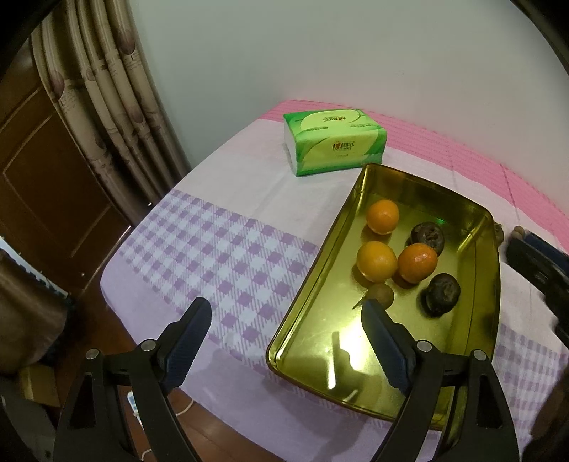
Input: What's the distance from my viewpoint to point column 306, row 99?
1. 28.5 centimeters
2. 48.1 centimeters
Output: 2.
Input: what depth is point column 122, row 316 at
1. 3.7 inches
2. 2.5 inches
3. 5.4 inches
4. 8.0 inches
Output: 4.
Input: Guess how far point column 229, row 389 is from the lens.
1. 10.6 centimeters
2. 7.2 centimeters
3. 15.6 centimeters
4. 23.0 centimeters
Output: 3.
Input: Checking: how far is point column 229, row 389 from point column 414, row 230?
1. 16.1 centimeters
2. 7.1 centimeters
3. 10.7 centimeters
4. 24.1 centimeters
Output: 4.
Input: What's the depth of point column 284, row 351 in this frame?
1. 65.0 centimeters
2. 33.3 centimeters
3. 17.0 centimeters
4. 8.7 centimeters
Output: 3.
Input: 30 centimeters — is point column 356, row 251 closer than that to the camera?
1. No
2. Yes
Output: 2.
